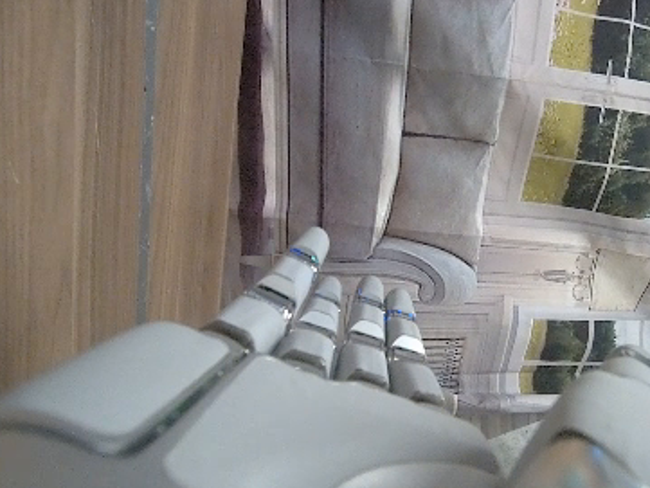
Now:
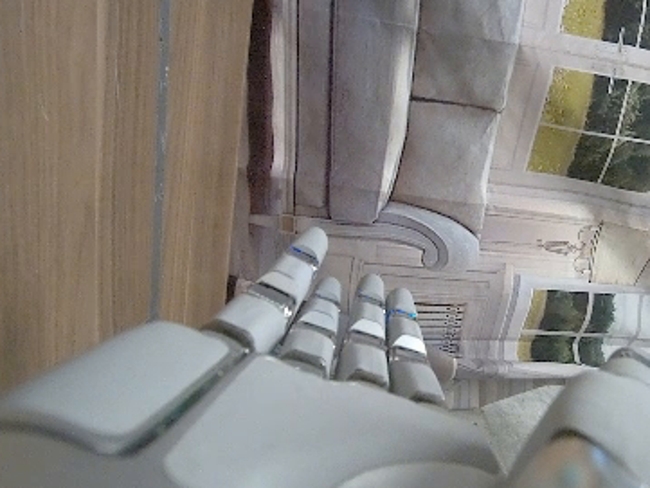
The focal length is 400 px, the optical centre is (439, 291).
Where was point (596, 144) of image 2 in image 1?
[590, 173]
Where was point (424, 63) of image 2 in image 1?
[414, 100]
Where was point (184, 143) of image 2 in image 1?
[171, 190]
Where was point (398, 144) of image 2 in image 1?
[391, 179]
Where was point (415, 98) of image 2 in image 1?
[406, 133]
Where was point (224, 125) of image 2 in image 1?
[213, 168]
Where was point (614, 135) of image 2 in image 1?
[607, 164]
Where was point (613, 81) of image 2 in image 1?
[603, 111]
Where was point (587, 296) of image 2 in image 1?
[588, 324]
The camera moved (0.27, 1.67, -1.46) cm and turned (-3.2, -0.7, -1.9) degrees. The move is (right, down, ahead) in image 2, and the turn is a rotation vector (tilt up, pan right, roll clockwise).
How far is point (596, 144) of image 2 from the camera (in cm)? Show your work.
Match in image 1: (590, 173)
Lens distortion: small, but non-square pixels can throw off triangulation
Estimated depth ≈ 65.5 cm
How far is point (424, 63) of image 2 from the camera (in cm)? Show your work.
Match in image 1: (414, 100)
Lens distortion: small, but non-square pixels can throw off triangulation
Estimated depth ≈ 60.9 cm
